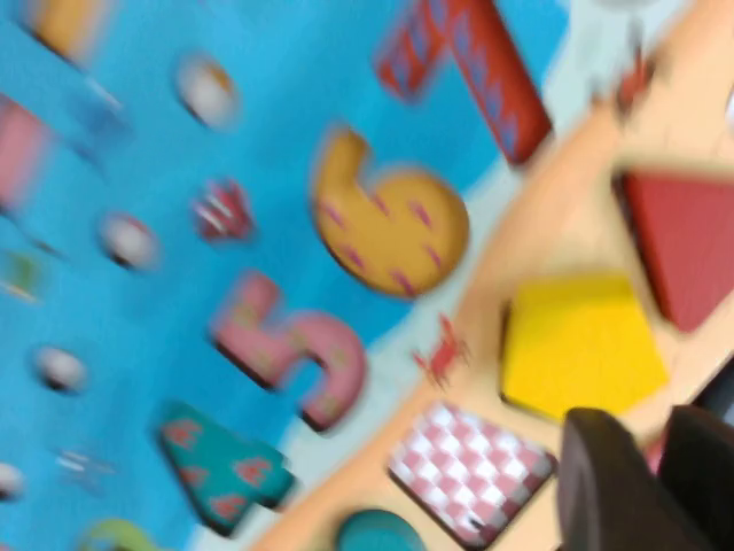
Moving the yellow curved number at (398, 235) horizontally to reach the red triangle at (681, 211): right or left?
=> right
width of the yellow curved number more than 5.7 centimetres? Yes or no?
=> no
